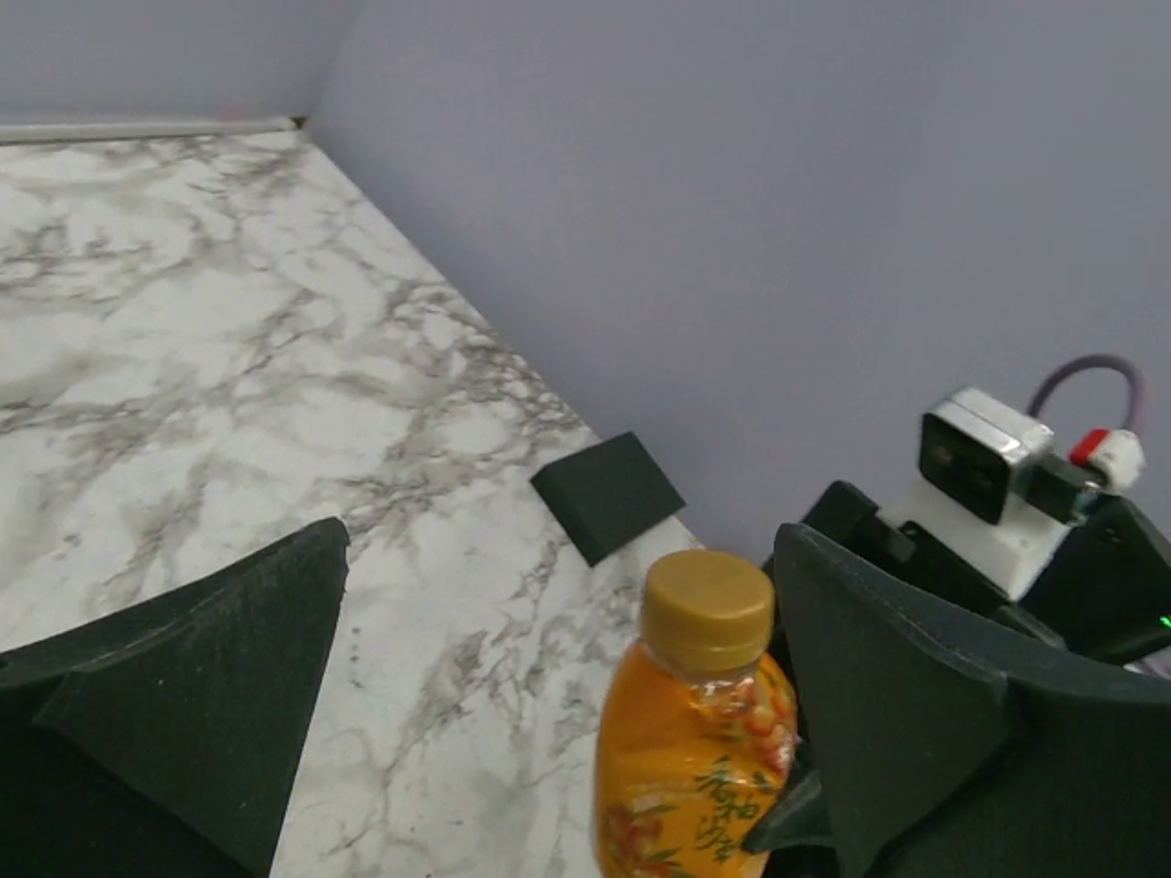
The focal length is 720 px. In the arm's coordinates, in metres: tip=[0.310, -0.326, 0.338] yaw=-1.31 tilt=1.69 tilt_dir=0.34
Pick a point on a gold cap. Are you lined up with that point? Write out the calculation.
Gold cap: at (705, 621)
Where the gripper would land if lowered vertically: below the image
Offset right in the image ≈ 0.068 m
Offset up in the image ≈ 0.020 m
Image right, in the arm's axes = (cos(yaw), sin(yaw)) = (cos(-1.31), sin(-1.31)) = (0.258, -0.966)
Image up, in the arm's axes = (-sin(yaw), cos(yaw)) = (0.966, 0.258)
Move = offset right * image right + offset up * image up = 0.068 * (0.258, -0.966) + 0.020 * (0.966, 0.258) = (0.037, -0.061) m
New position = tip + move = (0.310, -0.326) + (0.037, -0.061) = (0.347, -0.387) m
Length of the move = sqrt(0.037^2 + (-0.061)^2) = 0.071 m
Lined up (within 0.02 m)? 0.071 >= 0.02, so no
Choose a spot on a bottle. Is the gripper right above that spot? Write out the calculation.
Bottle: at (698, 736)
Where the gripper would land if lowered vertically: below the image
Offset right in the image ≈ 0.089 m
Offset up in the image ≈ 0.004 m
Image right, in the arm's axes = (cos(yaw), sin(yaw)) = (cos(-1.31), sin(-1.31)) = (0.258, -0.966)
Image up, in the arm's axes = (-sin(yaw), cos(yaw)) = (0.966, 0.258)
Move = offset right * image right + offset up * image up = 0.089 * (0.258, -0.966) + 0.004 * (0.966, 0.258) = (0.027, -0.085) m
New position = tip + move = (0.310, -0.326) + (0.027, -0.085) = (0.337, -0.411) m
Length of the move = sqrt(0.027^2 + (-0.085)^2) = 0.089 m
Lined up (within 0.02 m)? 0.089 >= 0.02, so no
